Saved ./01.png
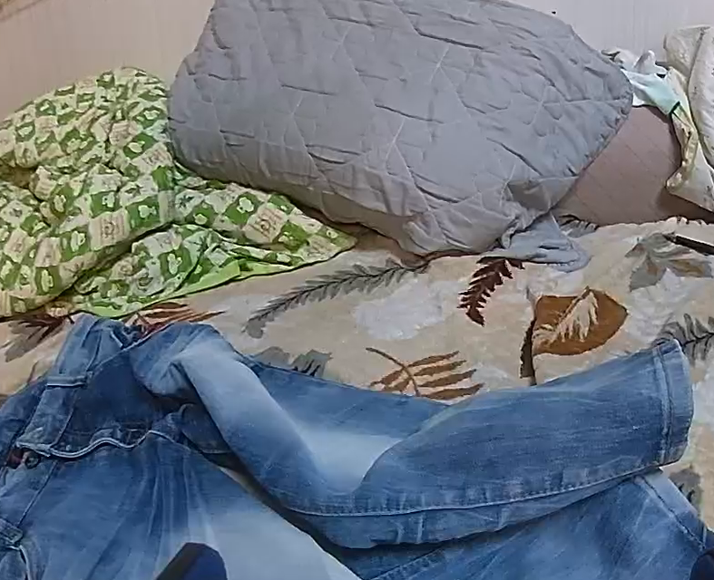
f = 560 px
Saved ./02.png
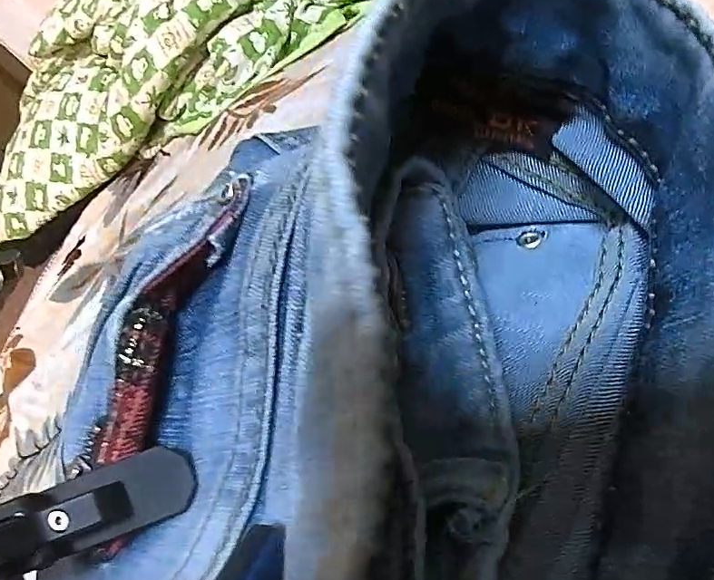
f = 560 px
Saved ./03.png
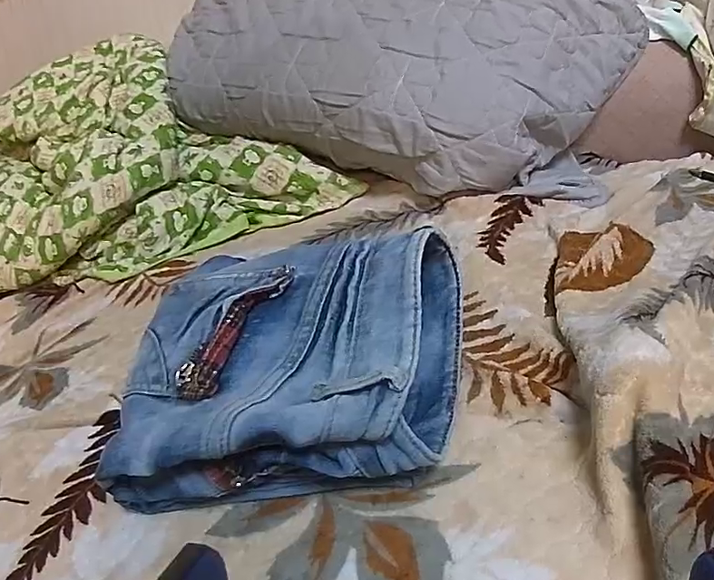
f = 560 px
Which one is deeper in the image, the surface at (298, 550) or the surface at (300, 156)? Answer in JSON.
{"estimate": "surface at (300, 156)"}
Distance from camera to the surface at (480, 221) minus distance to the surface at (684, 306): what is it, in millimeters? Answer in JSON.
{"estimate_mm": 197}
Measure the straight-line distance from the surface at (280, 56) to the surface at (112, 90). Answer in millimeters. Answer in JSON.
{"estimate_mm": 265}
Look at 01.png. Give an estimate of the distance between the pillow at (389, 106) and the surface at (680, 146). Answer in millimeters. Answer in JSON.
{"estimate_mm": 407}
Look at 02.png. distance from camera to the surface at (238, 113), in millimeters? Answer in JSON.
{"estimate_mm": 478}
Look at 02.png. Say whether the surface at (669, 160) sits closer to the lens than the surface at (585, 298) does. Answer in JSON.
{"estimate": true}
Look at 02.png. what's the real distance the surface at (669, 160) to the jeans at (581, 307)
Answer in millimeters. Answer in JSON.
{"estimate_mm": 43}
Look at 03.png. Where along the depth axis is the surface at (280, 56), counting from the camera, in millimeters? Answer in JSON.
{"estimate_mm": 636}
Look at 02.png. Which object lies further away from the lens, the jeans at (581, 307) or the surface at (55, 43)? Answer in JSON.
{"estimate": "surface at (55, 43)"}
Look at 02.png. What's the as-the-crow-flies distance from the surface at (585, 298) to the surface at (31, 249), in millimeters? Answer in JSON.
{"estimate_mm": 762}
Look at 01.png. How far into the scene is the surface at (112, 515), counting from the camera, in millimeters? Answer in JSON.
{"estimate_mm": 344}
